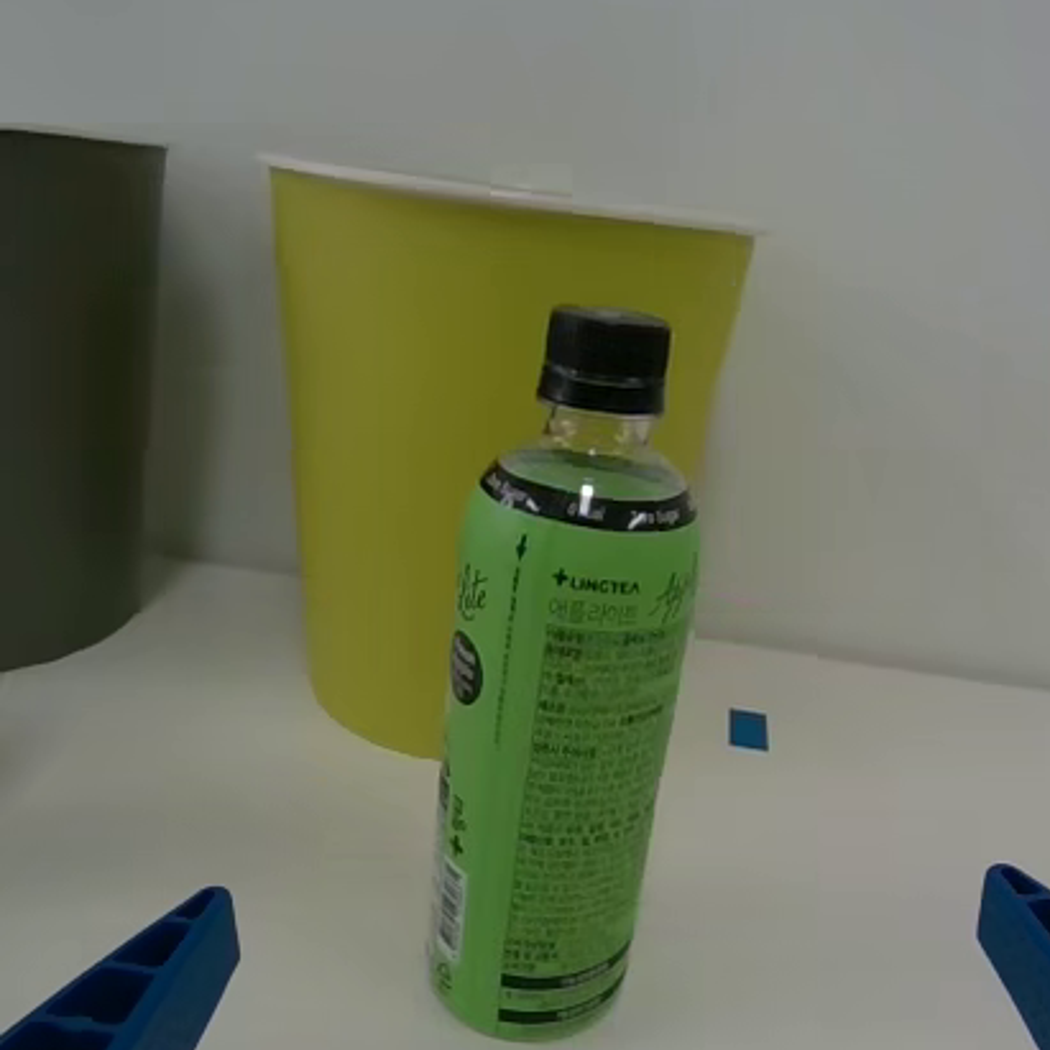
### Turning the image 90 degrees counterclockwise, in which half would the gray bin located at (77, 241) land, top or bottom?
bottom

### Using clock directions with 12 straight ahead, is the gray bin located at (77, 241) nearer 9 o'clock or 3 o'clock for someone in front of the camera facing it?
3 o'clock

